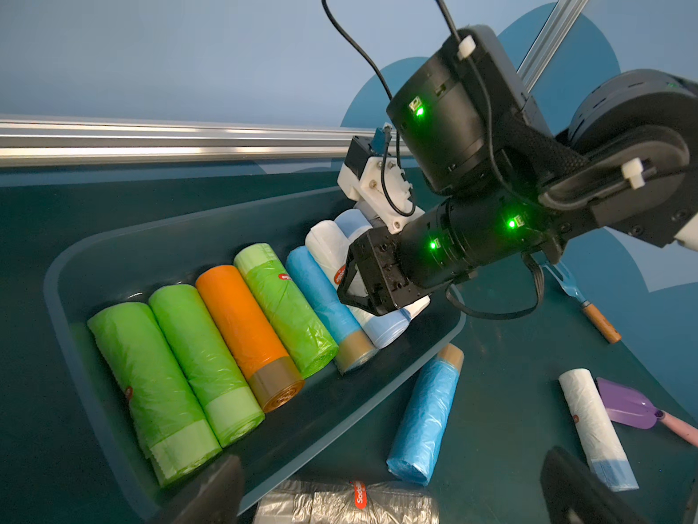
Q: If this photo were printed on thin paper and viewed through the back against a light, would the green roll at (221, 390) appear to the left or right of the blue roll at (413, 456)?
A: right
Q: Shifting my gaze from the blue roll at (413, 456) to the green roll at (221, 390) in this shot, do my eyes move right or left?
A: left
